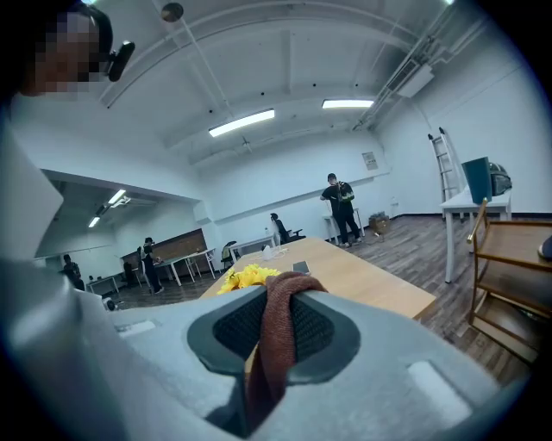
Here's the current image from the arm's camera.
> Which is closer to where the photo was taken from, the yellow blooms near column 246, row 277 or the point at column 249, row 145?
yellow blooms near column 246, row 277
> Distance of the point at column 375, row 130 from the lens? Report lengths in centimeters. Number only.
295.6
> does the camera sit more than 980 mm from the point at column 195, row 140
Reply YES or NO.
YES.
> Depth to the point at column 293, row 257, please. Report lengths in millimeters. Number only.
874
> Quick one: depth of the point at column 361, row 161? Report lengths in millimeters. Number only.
3175
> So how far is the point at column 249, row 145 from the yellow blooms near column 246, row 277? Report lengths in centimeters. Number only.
341.5
